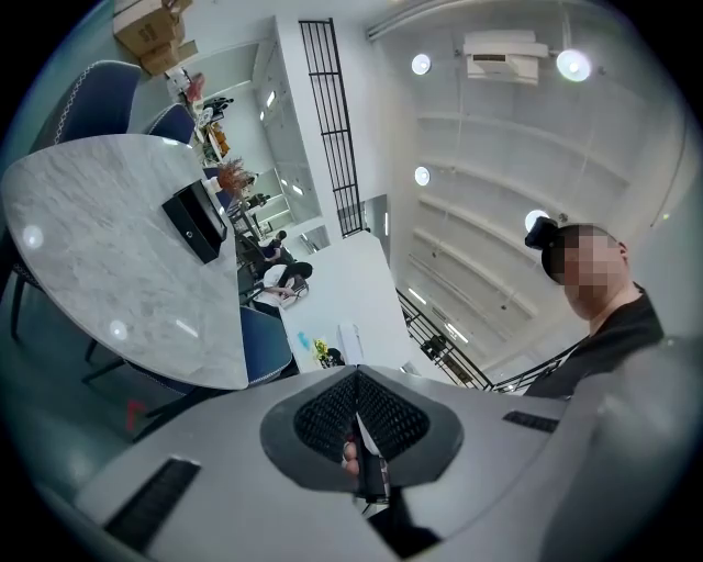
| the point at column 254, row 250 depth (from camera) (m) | 2.11 |
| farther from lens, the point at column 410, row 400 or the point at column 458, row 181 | point at column 458, row 181 |
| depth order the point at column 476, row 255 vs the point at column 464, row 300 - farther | point at column 464, row 300 |
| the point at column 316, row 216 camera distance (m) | 4.55 |
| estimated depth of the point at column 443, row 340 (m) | 4.05 |
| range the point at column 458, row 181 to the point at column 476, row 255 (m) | 2.23 |
